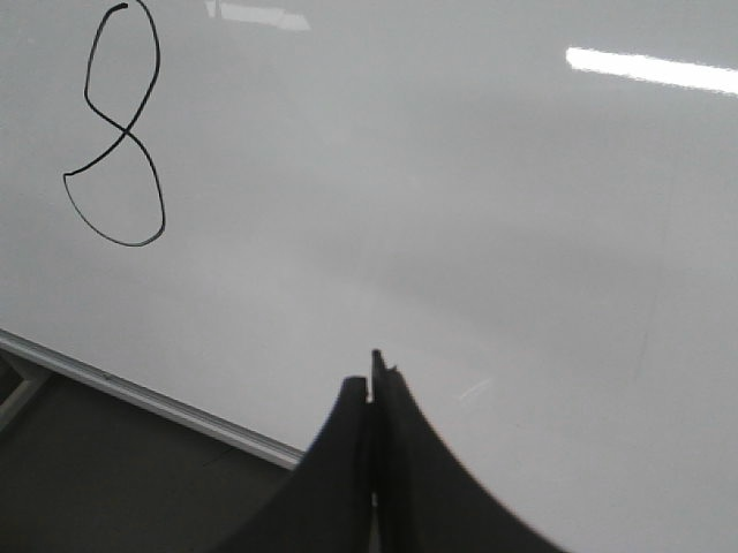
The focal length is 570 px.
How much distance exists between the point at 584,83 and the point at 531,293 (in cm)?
11.1

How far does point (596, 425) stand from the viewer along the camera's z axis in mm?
321

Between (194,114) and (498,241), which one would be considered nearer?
(498,241)

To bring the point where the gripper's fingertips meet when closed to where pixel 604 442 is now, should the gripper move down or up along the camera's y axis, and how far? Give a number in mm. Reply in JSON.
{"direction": "down", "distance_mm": 69}

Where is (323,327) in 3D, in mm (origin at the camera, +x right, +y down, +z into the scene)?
(-28, 43, 376)

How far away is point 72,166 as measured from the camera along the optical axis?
16.58 inches

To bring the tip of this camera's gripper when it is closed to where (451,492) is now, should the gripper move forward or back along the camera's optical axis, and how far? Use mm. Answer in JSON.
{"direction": "back", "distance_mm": 44}

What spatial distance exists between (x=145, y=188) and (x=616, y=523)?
37.1 cm

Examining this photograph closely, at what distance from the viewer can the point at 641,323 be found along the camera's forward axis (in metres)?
0.296

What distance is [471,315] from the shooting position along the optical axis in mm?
331

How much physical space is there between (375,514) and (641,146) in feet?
0.797

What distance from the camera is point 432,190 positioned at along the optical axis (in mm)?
319

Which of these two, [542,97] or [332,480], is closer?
[332,480]

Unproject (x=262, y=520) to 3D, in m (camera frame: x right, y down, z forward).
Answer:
(-0.012, 0.030, 0.068)

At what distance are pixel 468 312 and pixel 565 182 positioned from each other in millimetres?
91

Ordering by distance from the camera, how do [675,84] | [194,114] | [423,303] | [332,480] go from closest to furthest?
[332,480]
[675,84]
[423,303]
[194,114]

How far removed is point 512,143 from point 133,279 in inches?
11.63

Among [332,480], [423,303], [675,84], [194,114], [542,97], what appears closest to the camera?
[332,480]

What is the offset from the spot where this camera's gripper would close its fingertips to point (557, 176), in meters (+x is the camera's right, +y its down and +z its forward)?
(0.095, -0.076, 0.175)

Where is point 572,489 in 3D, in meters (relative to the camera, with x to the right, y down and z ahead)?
(0.123, 0.134, 0.339)

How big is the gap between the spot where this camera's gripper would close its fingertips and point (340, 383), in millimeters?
272

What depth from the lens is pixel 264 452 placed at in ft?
1.373

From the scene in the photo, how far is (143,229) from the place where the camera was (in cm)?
41.4

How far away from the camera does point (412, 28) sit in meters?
0.300

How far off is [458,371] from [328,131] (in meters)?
0.164

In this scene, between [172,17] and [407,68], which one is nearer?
[407,68]

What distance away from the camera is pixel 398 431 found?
3.49 inches
